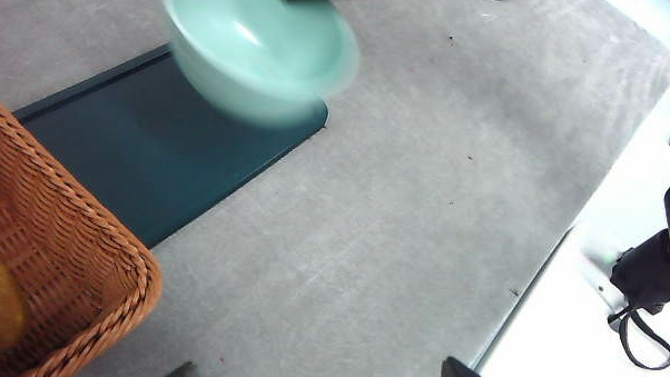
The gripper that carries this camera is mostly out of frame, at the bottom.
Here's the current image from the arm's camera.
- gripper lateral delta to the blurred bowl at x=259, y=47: 5.4 centimeters left
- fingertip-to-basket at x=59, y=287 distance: 29.8 centimeters
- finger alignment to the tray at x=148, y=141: 15.3 centimeters left, 0.7 centimeters up
